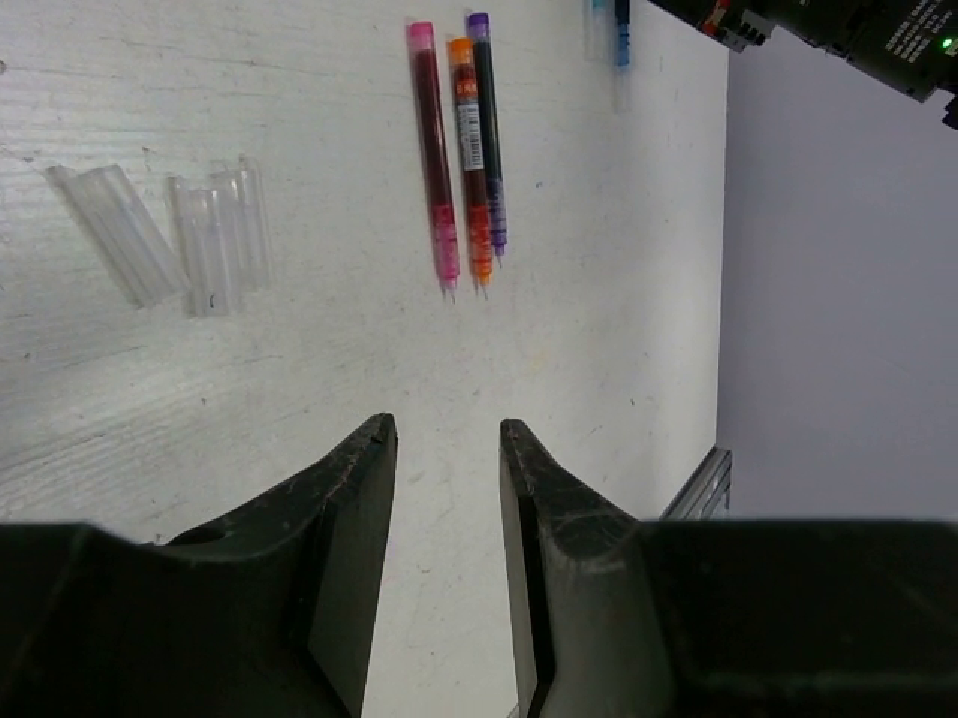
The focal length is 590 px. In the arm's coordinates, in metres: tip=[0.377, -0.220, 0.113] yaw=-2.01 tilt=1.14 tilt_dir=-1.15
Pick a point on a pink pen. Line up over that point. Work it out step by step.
Pink pen: at (421, 30)
Going straight down, the gripper lands at: (232, 393)
Gap right in the image ≈ 0.087 m
Gap up in the image ≈ 0.146 m
Image right, in the arm's axes = (cos(yaw), sin(yaw)) = (cos(-2.01), sin(-2.01)) = (-0.425, -0.905)
Image up, in the arm's axes = (-sin(yaw), cos(yaw)) = (0.905, -0.425)
Move = gap right · image right + gap up · image up = 0.087 · (-0.425, -0.905) + 0.146 · (0.905, -0.425) = (0.095, -0.141) m
Goal = tip + move = (0.377, -0.220) + (0.095, -0.141) = (0.472, -0.361) m
Length of the move = √(0.095² + (-0.141)²) = 0.170 m
Already lined up (within 0.02 m)? 0.170 ≥ 0.02, so no
